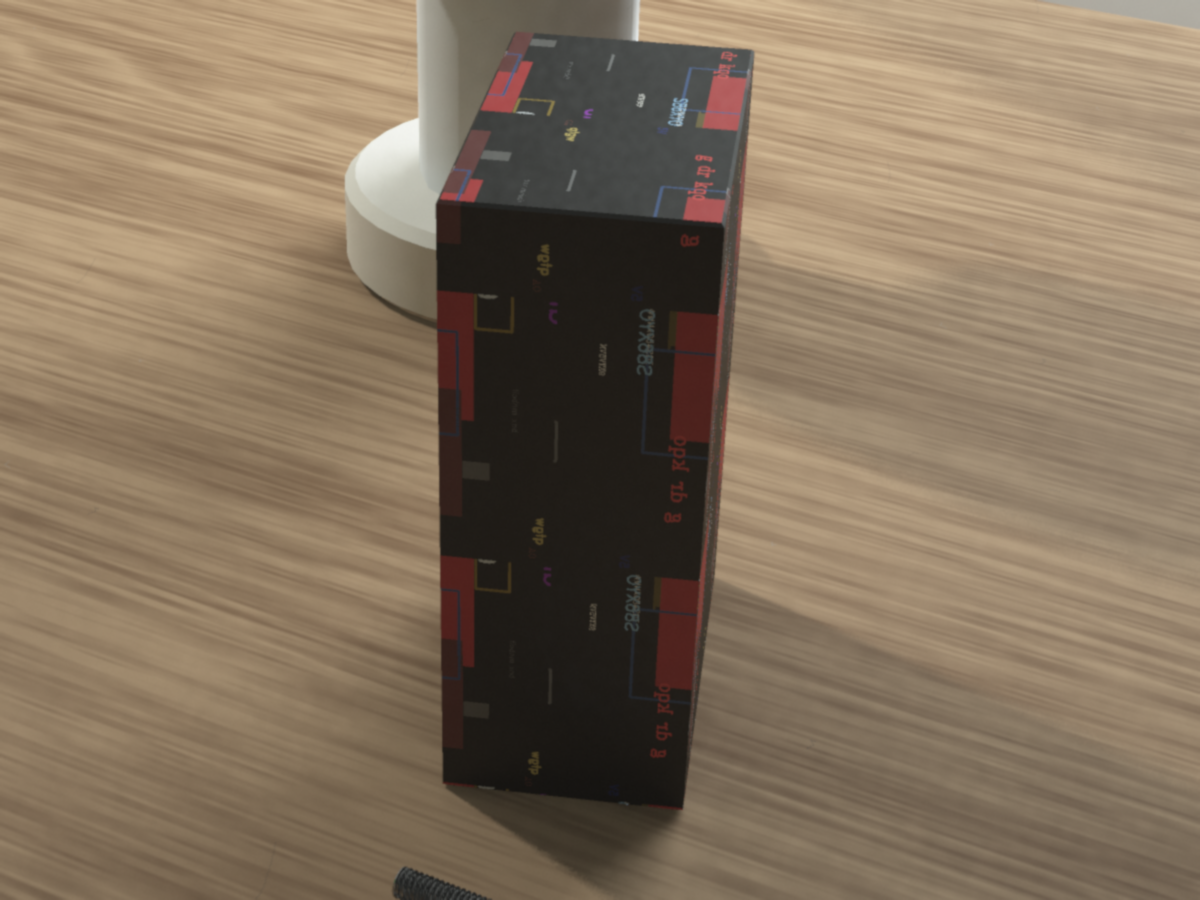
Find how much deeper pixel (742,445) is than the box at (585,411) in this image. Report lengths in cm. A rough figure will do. about 21 cm
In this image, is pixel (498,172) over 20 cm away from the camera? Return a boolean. true
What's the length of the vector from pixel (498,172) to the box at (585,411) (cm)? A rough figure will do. about 6 cm
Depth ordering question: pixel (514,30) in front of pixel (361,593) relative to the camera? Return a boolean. false
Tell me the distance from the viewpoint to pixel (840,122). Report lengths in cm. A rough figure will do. about 88 cm
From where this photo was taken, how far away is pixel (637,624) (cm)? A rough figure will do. about 48 cm
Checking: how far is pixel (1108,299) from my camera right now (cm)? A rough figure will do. about 75 cm
